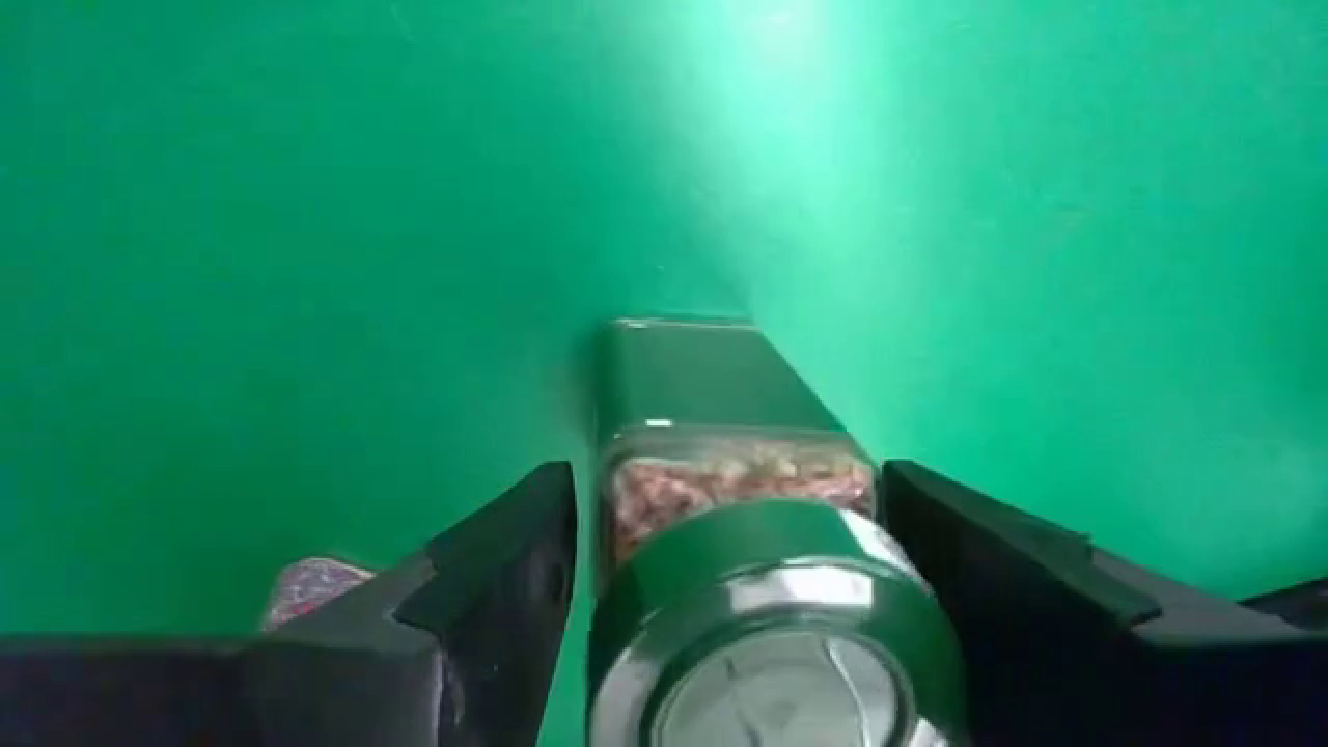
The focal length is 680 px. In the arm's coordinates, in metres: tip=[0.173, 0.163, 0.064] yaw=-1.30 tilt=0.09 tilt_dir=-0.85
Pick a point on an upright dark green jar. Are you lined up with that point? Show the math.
Upright dark green jar: at (731, 445)
Spot straight below the gripper: (740, 492)
Offset right in the picture: about -0.004 m
Offset up in the picture: about 0.012 m
Picture right, in the arm's axes = (cos(yaw), sin(yaw)) = (cos(-1.30), sin(-1.30)) = (0.267, -0.964)
Picture up, in the arm's axes = (-sin(yaw), cos(yaw)) = (0.964, 0.267)
Move = offset right * picture right + offset up * picture up = -0.004 * (0.267, -0.964) + 0.012 * (0.964, 0.267) = (0.011, 0.007) m
New position = tip + move = (0.173, 0.163) + (0.011, 0.007) = (0.184, 0.170) m
Length of the move = sqrt(0.011^2 + 0.007^2) = 0.013 m
Lined up (within 0.02 m)? 0.013 < 0.02, so yes
